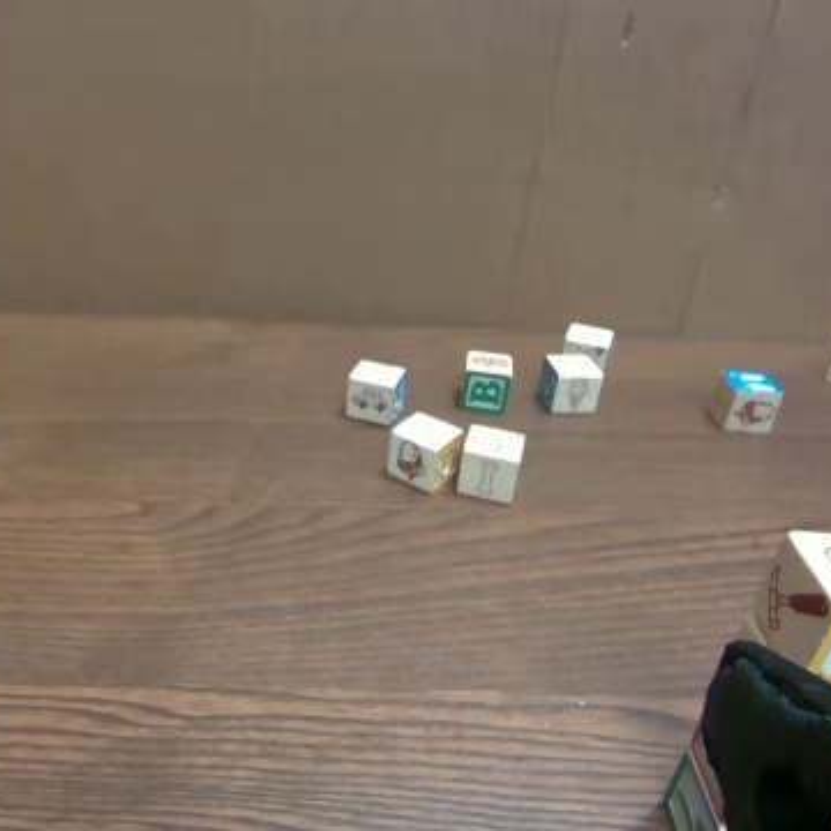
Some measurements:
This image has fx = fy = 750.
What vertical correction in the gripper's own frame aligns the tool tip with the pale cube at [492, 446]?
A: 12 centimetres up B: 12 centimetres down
B
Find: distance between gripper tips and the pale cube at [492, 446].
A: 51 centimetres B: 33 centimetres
B
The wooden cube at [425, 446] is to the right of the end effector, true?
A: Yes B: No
A
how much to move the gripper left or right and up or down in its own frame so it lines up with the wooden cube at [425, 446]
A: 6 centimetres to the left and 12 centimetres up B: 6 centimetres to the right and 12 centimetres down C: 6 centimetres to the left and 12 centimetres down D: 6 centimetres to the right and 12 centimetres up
B
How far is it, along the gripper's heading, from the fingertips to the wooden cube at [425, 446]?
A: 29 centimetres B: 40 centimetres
A
